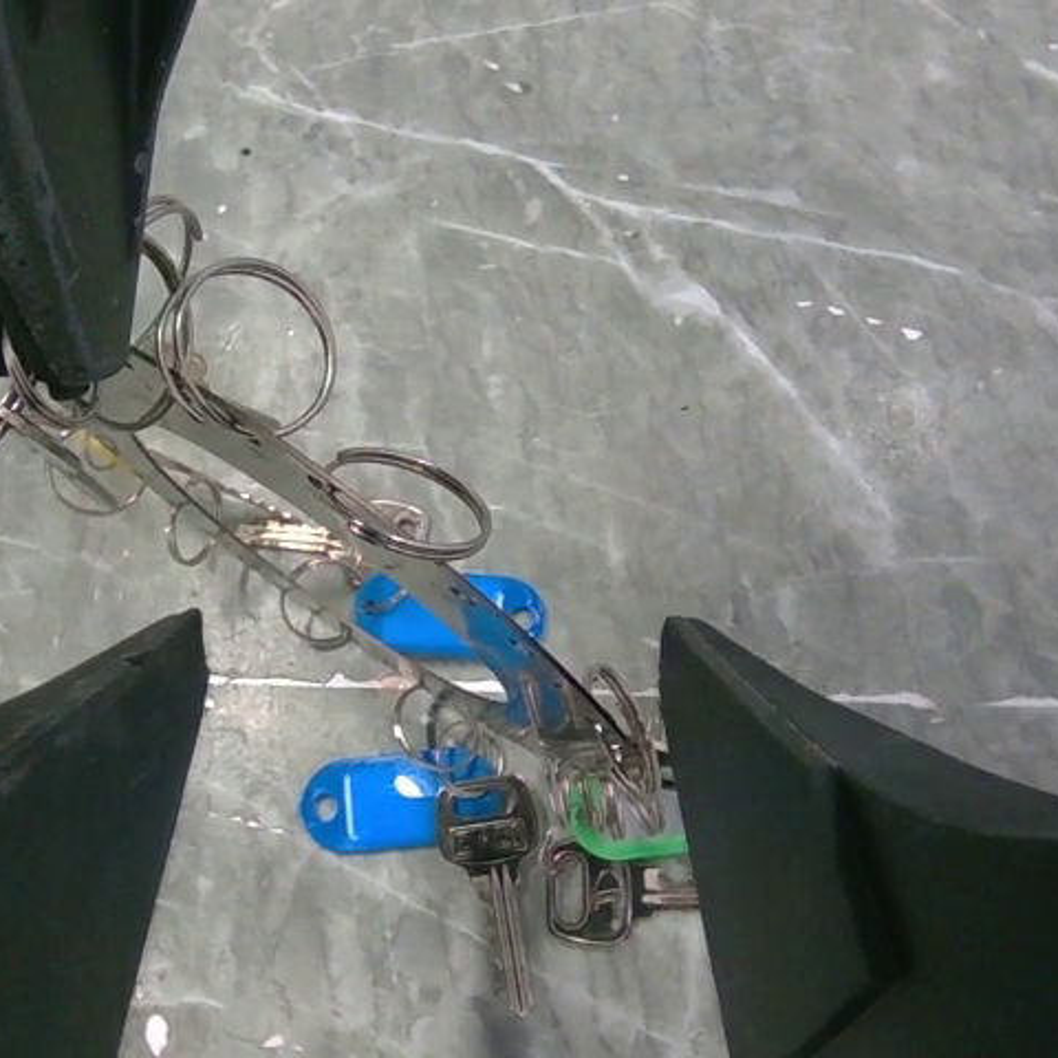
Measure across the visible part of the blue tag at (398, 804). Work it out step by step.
Real span ≈ 2.2 cm
Endpoints: (393, 755), (403, 848)
Span in pixels = √((403 - 393)² + (848 - 755)²) = 94 px
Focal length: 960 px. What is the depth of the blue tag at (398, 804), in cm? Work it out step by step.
Depth = focal length × real span / span in pixels = 960 × 2.2 / 94 = 22.5 cm
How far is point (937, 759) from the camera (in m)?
0.09
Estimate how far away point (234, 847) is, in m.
0.24
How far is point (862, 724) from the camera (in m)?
0.10
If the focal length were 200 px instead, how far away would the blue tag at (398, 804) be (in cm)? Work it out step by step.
Depth = focal length × real span / span in pixels = 200 × 2.2 / 94 = 4.7 cm
